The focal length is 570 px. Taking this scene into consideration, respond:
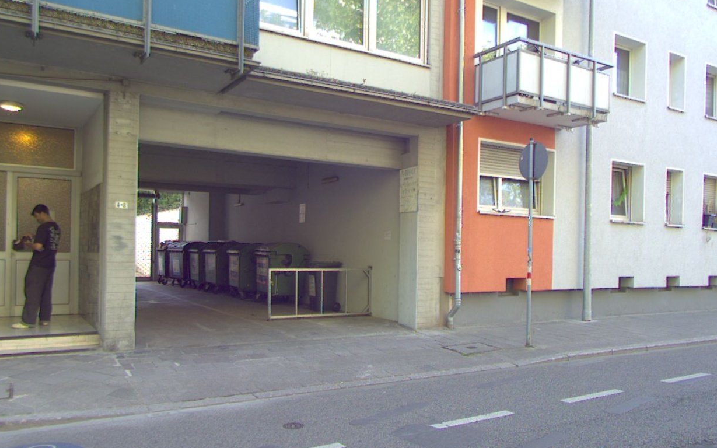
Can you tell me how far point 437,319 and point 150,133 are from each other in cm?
582

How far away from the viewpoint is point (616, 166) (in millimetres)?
14168

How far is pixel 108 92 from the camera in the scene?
296 inches

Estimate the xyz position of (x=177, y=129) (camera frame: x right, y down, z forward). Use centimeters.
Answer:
(-273, -137, 859)

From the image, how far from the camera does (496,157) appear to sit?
11704 millimetres

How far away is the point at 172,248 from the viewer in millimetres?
18483

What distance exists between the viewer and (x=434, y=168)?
34.9ft

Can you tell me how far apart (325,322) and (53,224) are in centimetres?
455

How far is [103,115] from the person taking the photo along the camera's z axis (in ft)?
24.6

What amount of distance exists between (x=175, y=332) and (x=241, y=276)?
20.5 ft

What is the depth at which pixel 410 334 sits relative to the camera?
9503 mm

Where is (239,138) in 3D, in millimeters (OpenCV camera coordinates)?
(-1903, -1308, 9123)

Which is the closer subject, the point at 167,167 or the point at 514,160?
the point at 514,160

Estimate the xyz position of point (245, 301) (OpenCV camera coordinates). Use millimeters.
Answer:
(-2624, 1732, 13199)

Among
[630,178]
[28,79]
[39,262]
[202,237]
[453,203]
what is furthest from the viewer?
[202,237]

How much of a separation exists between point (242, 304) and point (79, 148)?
185 inches

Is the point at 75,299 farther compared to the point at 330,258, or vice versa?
the point at 330,258

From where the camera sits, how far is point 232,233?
1842cm

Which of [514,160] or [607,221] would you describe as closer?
[514,160]

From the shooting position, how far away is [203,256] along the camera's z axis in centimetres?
1676

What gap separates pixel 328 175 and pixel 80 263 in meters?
5.72

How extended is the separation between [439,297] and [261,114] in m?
4.45

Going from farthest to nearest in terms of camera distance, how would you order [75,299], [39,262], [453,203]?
[453,203], [75,299], [39,262]
